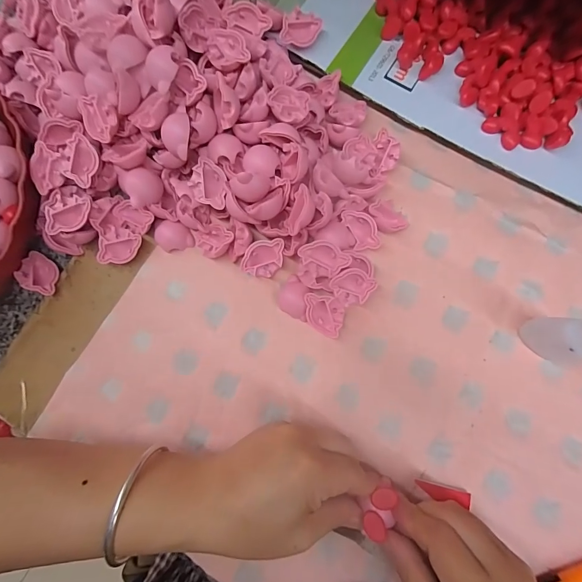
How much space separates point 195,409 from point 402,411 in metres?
0.156

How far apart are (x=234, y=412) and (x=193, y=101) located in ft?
0.742

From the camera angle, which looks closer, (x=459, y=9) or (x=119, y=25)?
(x=119, y=25)

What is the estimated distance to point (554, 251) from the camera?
0.274 metres

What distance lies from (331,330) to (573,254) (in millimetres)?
202

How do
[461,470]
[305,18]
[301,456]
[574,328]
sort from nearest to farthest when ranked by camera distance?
[301,456] < [574,328] < [461,470] < [305,18]

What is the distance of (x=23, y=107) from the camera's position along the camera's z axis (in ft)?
0.927

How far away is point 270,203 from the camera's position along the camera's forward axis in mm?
245

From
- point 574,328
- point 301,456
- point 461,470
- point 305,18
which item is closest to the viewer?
point 301,456

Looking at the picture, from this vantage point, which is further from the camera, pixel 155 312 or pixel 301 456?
pixel 155 312

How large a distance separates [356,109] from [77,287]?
10.83 inches

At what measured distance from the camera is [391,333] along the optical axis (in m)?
0.267

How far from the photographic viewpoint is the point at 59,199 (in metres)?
0.263

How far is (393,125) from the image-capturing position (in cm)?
30.0

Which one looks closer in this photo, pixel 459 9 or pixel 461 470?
pixel 461 470

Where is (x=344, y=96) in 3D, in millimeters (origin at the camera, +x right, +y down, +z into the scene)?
(47, -170, 302)

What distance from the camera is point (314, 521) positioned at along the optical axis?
0.654 feet

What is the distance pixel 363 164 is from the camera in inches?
10.99

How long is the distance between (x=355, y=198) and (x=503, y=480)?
9.22 inches

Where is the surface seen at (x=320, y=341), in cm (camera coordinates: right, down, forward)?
(2.3, 4.0, 26.9)

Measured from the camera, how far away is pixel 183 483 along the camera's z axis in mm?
198

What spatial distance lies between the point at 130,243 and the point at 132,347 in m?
0.083

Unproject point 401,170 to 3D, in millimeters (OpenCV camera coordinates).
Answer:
(93, -101, 290)
